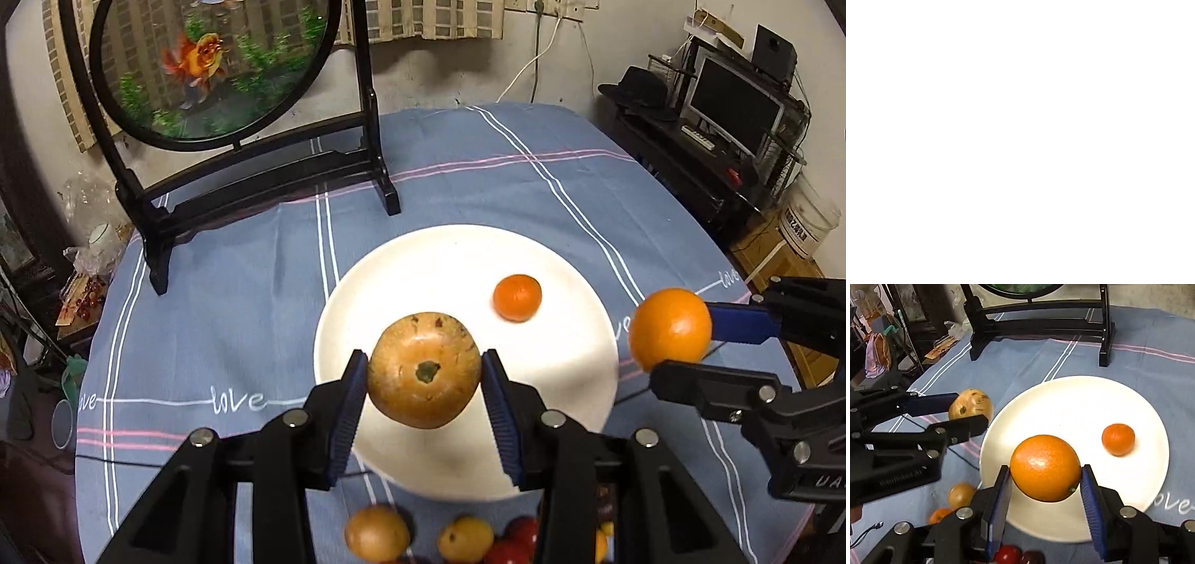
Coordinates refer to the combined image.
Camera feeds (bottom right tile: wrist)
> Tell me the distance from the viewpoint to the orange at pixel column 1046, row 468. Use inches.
4 inches.
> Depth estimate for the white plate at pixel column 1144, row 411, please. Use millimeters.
277 millimeters.
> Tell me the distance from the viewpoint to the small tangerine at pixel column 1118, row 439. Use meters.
0.25 meters.
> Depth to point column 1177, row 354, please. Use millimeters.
340 millimeters.
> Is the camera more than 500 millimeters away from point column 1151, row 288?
Yes.
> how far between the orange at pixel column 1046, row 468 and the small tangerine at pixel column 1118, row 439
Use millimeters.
182 millimeters.
